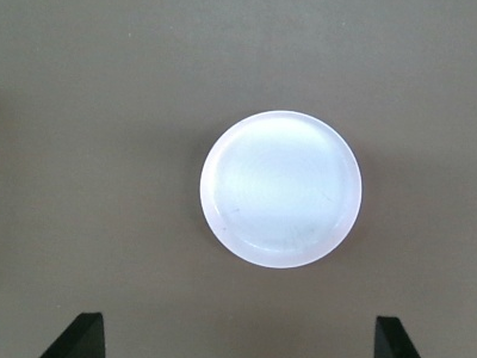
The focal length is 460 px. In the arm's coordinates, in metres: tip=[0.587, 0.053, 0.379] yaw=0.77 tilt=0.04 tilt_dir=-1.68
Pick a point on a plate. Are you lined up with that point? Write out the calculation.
Plate: pixel (279, 186)
Spot straight below the gripper: (272, 164)
Gap right in the picture ≈ 0.007 m
Gap up in the picture ≈ -0.027 m
Picture right, in the arm's axes = (cos(yaw), sin(yaw)) = (cos(0.77), sin(0.77)) = (0.718, 0.696)
Picture up, in the arm's axes = (-sin(yaw), cos(yaw)) = (-0.696, 0.718)
Move = gap right × picture right + gap up × picture up = 0.007 × (0.718, 0.696) + (-0.027) × (-0.696, 0.718) = (0.024, -0.015) m
Goal = tip + move = (0.587, 0.053) + (0.024, -0.015) = (0.611, 0.038) m
Distance to move = √(0.024² + (-0.015)²) = 0.028 m
Lined up (within 0.02 m)? 0.028 ≥ 0.02, so no
